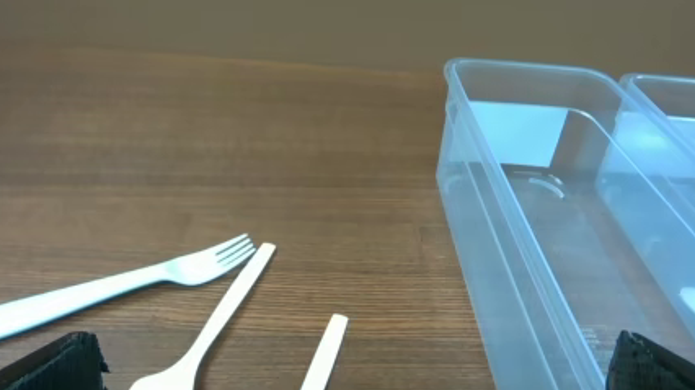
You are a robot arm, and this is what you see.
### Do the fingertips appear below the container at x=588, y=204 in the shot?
yes

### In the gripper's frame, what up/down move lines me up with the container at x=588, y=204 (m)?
down by 0.143

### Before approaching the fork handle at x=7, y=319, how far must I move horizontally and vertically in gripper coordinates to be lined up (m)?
left by 0.188, then down by 0.123

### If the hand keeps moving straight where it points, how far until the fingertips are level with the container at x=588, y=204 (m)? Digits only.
0.306

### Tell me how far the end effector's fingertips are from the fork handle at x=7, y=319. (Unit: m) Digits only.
0.269

